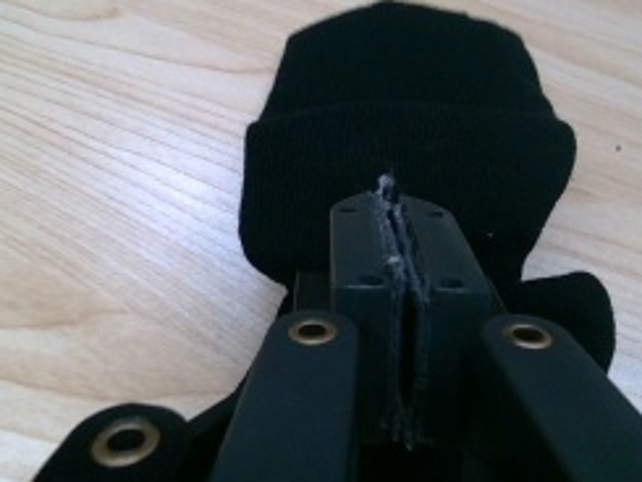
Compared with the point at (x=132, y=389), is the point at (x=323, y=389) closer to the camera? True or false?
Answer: true
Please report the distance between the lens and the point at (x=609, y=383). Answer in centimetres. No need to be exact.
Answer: ~6 centimeters
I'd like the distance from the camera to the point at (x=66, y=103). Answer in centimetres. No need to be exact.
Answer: ~19 centimeters
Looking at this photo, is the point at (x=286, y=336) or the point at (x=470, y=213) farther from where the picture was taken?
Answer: the point at (x=470, y=213)
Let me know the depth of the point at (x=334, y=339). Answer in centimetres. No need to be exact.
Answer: ~7 centimeters
